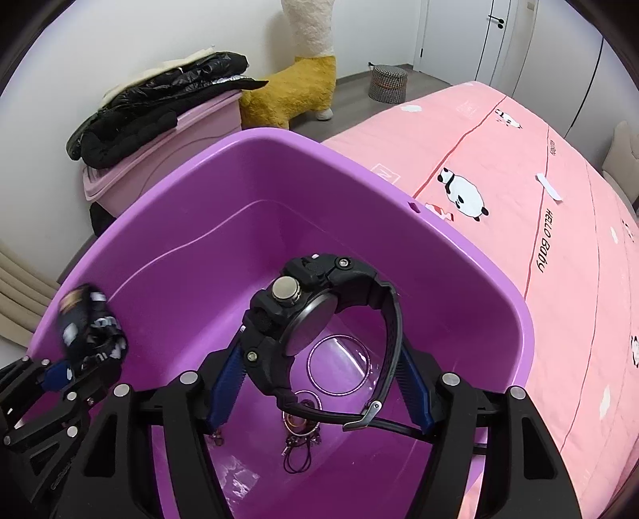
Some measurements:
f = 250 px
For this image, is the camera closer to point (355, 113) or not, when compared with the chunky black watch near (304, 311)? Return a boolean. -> False
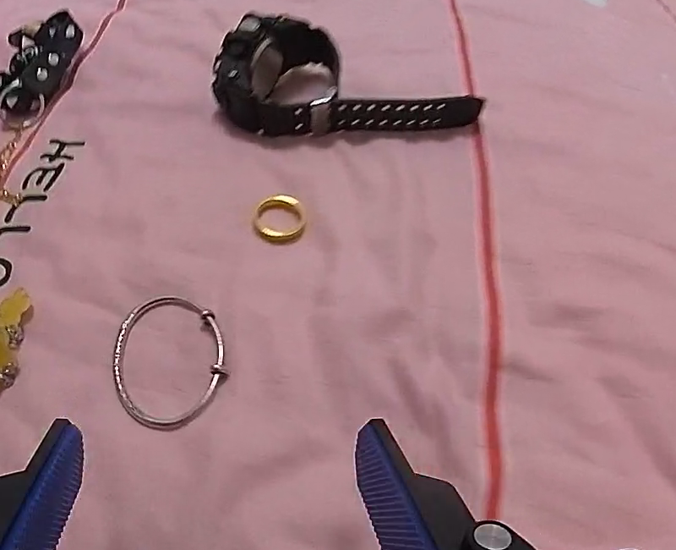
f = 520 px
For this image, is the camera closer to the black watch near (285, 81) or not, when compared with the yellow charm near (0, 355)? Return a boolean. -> False
